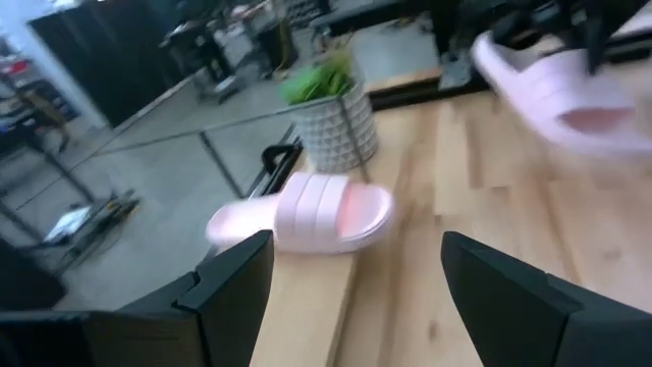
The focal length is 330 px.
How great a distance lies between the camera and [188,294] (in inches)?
2.51

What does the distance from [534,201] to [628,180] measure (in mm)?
96

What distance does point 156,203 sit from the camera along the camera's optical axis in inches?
108.53

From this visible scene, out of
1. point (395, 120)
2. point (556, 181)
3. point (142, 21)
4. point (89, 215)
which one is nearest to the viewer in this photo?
point (556, 181)

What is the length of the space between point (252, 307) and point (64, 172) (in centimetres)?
344.7

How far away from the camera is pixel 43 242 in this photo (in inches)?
98.00

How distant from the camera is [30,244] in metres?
2.561

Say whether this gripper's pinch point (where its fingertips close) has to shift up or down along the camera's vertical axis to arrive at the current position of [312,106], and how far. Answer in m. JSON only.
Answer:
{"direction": "up", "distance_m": 0.142}

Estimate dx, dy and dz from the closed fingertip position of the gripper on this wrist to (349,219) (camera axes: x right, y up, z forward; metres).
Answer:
(0.012, -0.016, 0.244)

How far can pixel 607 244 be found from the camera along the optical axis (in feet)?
1.049

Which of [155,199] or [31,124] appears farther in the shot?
[155,199]

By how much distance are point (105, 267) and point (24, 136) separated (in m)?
1.079

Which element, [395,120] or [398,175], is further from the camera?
[395,120]

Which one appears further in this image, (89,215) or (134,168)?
(134,168)

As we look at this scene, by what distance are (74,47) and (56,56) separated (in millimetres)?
242

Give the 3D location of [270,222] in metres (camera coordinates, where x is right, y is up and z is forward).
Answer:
(-0.071, -0.043, 0.400)

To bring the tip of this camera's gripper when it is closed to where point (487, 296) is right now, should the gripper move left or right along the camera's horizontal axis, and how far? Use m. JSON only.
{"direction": "right", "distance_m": 0.029}

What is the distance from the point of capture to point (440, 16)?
0.789 meters

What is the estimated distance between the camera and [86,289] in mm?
2150

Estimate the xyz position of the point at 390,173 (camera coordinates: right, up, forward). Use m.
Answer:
(0.099, 0.021, 0.529)

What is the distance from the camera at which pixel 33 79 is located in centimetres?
432.6

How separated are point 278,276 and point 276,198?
0.335 feet

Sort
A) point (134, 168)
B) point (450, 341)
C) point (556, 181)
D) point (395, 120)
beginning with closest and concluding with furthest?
point (450, 341), point (556, 181), point (395, 120), point (134, 168)

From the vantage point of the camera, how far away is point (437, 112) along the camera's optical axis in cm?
62.4

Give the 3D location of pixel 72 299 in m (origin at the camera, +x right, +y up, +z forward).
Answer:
(-1.666, -0.731, 2.122)

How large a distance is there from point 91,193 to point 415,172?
3.394 m

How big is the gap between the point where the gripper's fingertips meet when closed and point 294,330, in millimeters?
246
